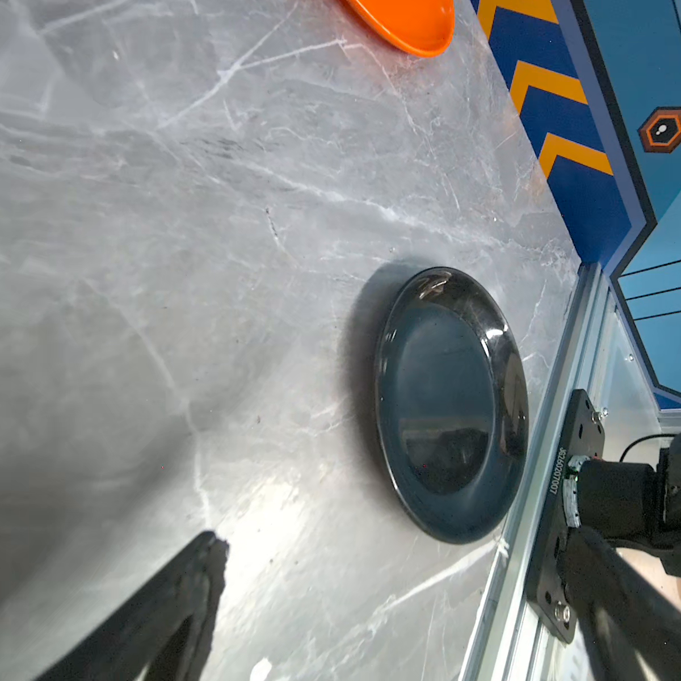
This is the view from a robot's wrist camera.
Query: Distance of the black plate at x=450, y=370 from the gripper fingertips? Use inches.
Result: 6.4
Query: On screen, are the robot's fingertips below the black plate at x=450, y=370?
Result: yes
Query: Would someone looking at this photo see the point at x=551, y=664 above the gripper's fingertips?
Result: no
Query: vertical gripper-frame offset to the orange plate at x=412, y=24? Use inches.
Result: 5.9 up
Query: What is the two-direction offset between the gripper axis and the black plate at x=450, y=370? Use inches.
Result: 1.5 to the right and 1.7 down
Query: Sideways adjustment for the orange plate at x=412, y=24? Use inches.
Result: 0.6 to the right
